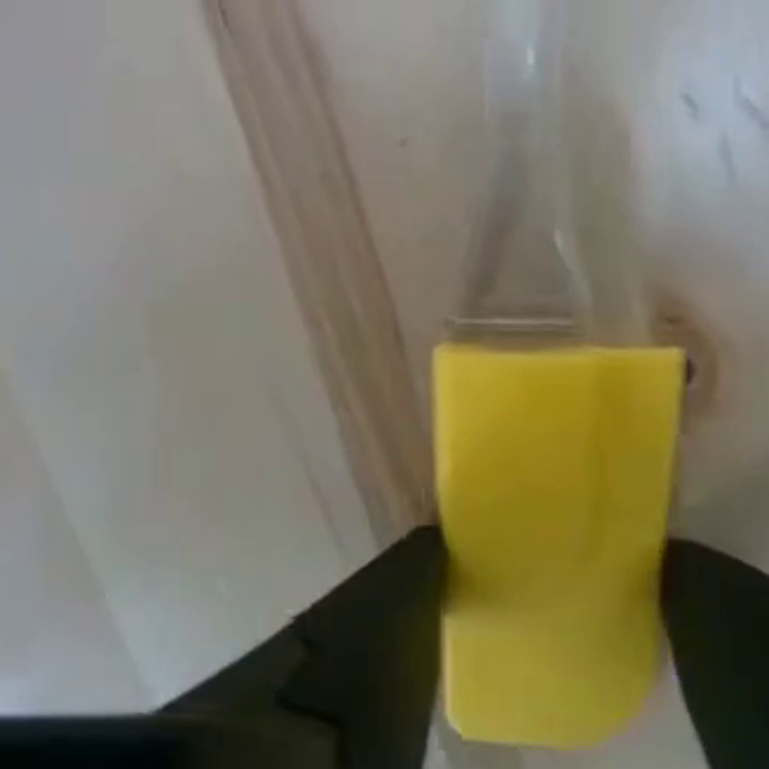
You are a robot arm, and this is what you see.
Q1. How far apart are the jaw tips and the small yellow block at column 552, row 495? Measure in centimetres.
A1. Approx. 1.9 centimetres

